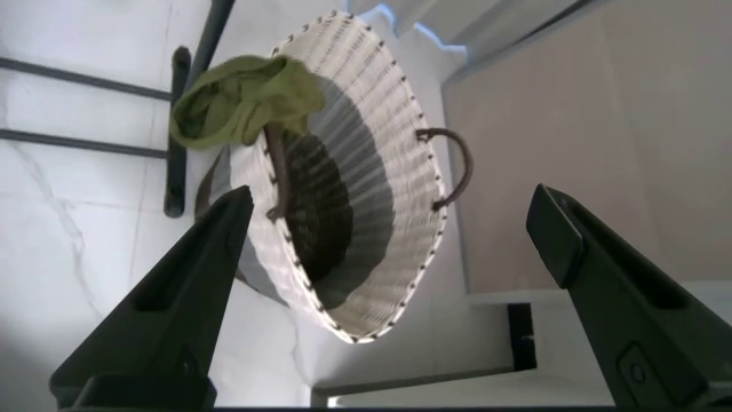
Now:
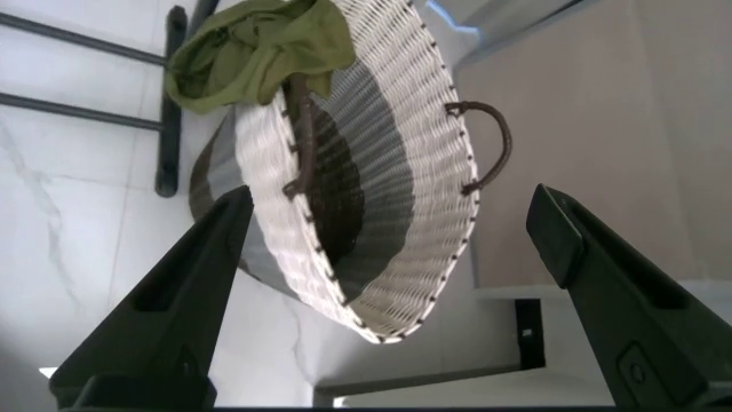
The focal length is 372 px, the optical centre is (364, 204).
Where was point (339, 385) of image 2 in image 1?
[335, 386]
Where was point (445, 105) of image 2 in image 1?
[416, 131]
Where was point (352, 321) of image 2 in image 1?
[329, 324]
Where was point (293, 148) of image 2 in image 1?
[274, 180]
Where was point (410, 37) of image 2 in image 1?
[383, 72]
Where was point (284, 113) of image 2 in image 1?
[265, 151]
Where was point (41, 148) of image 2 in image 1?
[65, 178]
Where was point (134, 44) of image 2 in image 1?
[144, 82]
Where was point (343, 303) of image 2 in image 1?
[320, 309]
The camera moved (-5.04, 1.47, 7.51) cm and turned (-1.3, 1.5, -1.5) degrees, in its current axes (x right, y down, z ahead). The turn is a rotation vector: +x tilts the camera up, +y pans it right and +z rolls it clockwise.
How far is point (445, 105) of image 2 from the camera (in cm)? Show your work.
Match in image 1: (416, 131)
Lens distortion: small
Without the rotation = (416, 131) rotated by (1.3, -1.5, 1.5) degrees = (408, 124)
Shift in x = 408 - 445 = -37 px
Pixels from centre = 408 - 364 = 44 px
Depth = (focal length · move right - pixels from centre · move ahead) / shift = (372 · (-5.04) - 44 · 7.51) / (-37) = (-1874.88 - 330.44) / (-37) = -2205.32 / (-37) = 59.6 cm
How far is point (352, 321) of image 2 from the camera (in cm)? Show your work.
Match in image 1: (329, 324)
Lens distortion: small
Without the rotation = (329, 324) rotated by (1.3, -1.5, 1.5) degrees = (316, 314)
Shift in x = 316 - 352 = -36 px
Pixels from centre = 316 - 364 = -48 px
Depth = (focal length · move right - pixels from centre · move ahead) / shift = (372 · (-5.04) - (-48) · 7.51) / (-36) = (-1874.88 - (-360.48)) / (-36) = -1514.4 / (-36) = 42.1 cm
